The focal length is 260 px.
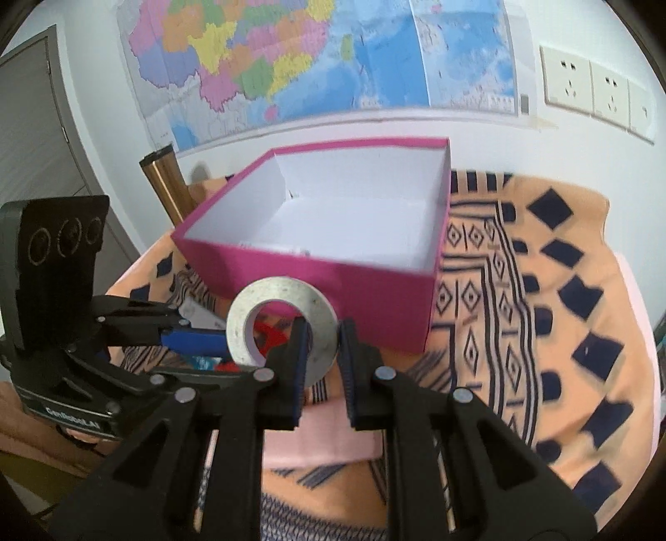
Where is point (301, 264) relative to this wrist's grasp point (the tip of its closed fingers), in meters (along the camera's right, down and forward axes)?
(-0.016, -0.034, 0.053)

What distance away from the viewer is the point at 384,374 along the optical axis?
0.08m

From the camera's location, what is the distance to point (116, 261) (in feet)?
3.69

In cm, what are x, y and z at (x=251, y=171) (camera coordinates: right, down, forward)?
(-11.3, -14.2, 37.8)

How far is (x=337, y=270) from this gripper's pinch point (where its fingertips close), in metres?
0.05

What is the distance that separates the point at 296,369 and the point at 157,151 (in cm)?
55.1

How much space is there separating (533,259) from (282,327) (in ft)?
1.03

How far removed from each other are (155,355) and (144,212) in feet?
3.35

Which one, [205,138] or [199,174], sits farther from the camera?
[199,174]

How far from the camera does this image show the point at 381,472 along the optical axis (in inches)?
5.38

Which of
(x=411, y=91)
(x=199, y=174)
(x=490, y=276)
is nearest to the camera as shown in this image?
(x=490, y=276)

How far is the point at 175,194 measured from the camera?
47.3 centimetres

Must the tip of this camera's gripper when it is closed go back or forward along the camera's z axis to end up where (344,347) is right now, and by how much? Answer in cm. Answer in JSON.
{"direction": "back", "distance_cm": 2.9}

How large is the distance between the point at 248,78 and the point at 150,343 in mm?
456

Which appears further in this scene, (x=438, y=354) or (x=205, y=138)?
(x=205, y=138)

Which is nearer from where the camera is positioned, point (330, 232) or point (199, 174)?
point (330, 232)

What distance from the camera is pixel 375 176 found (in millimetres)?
364

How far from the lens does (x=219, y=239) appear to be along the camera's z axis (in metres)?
0.34

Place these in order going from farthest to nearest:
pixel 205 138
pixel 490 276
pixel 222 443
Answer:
pixel 205 138 → pixel 490 276 → pixel 222 443

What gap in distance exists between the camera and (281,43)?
0.987 feet

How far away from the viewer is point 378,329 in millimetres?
202

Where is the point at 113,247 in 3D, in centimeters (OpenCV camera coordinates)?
(-118.7, -7.7, 108.9)

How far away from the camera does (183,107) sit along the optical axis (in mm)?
474

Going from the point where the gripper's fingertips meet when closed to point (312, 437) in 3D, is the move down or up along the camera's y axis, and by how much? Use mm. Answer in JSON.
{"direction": "down", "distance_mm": 94}

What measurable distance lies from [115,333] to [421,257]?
30.0 cm

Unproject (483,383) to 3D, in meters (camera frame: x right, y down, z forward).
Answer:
(0.131, 0.100, 0.164)

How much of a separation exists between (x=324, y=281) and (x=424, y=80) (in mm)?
307
